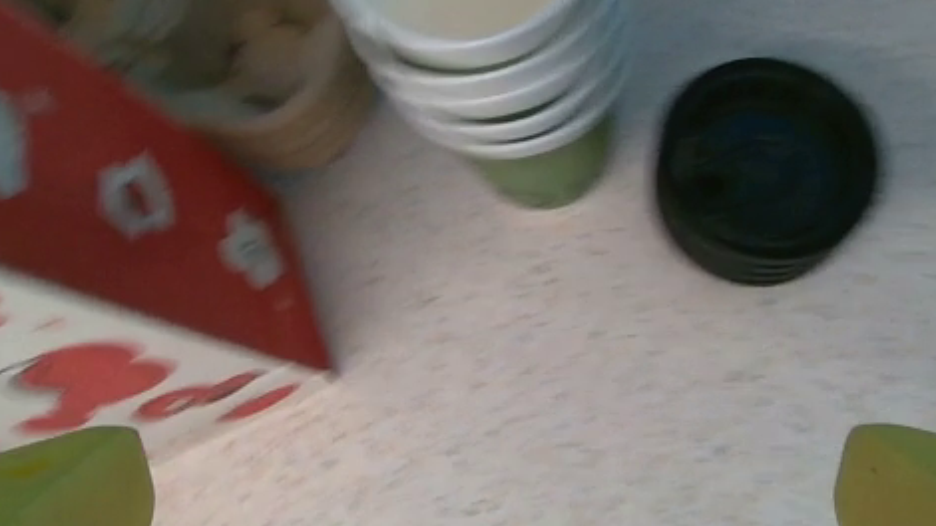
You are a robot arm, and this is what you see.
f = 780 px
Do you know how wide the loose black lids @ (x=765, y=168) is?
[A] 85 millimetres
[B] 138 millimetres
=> A
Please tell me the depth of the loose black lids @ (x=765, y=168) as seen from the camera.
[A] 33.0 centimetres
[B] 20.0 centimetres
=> A
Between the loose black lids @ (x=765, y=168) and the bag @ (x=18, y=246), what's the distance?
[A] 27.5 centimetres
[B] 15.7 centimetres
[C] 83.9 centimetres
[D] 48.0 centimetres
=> A
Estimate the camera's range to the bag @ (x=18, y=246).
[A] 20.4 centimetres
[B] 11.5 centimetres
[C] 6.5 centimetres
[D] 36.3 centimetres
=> A
